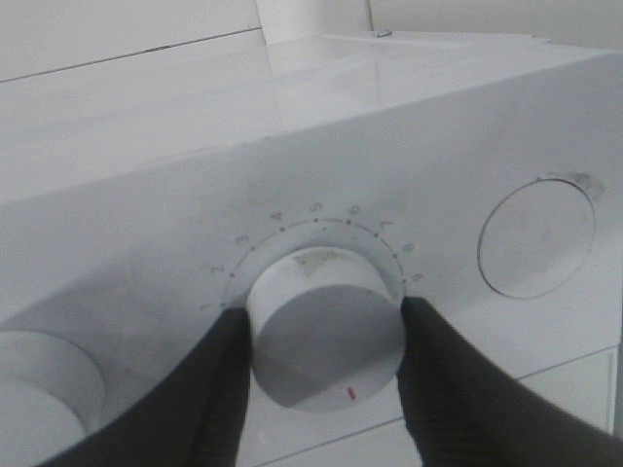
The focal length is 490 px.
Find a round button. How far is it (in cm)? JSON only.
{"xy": [535, 238], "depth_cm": 13.3}
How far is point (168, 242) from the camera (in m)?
0.112
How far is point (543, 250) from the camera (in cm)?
13.5
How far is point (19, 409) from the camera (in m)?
0.100
